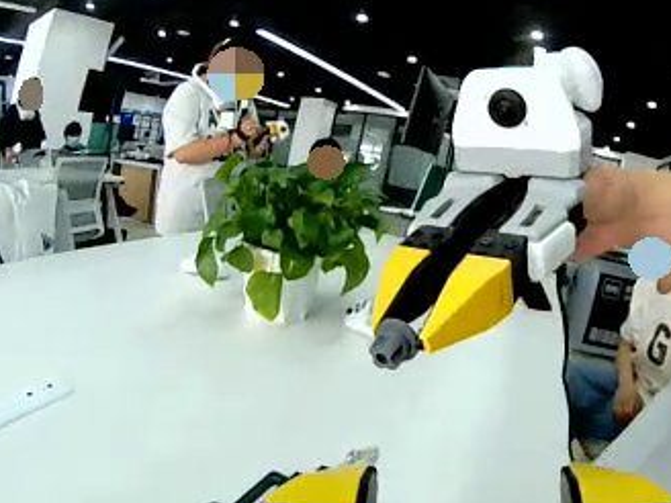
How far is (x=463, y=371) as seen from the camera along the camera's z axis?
2.190 ft

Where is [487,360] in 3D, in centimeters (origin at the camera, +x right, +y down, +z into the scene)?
(26.6, 19.5, 71.2)

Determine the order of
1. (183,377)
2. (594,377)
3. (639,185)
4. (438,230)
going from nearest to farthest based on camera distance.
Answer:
(438,230) → (639,185) → (183,377) → (594,377)

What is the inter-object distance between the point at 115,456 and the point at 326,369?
0.343 m

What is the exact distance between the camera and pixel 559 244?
18.3cm

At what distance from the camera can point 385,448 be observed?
445 millimetres

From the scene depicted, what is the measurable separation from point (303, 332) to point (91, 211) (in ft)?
9.108

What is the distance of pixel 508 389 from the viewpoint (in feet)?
2.004

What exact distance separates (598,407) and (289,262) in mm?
911

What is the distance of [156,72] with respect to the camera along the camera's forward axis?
5.789 m

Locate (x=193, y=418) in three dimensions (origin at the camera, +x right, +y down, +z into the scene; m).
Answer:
(-0.176, 0.184, 0.459)

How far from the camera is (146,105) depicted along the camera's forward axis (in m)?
5.840

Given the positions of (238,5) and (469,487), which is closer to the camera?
(469,487)

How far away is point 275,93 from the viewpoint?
20.292ft

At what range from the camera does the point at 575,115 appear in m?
0.198

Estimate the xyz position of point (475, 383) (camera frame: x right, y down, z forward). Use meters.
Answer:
(0.214, 0.207, 0.626)

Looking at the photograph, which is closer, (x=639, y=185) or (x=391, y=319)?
(x=391, y=319)

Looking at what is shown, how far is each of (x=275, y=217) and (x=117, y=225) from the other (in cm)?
291.6

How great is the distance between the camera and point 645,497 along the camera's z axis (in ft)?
0.215

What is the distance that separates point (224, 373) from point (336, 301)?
1.357ft

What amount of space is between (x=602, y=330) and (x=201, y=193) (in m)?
2.475

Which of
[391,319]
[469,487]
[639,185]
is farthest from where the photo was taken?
[469,487]

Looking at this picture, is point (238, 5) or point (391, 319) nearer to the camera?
point (391, 319)
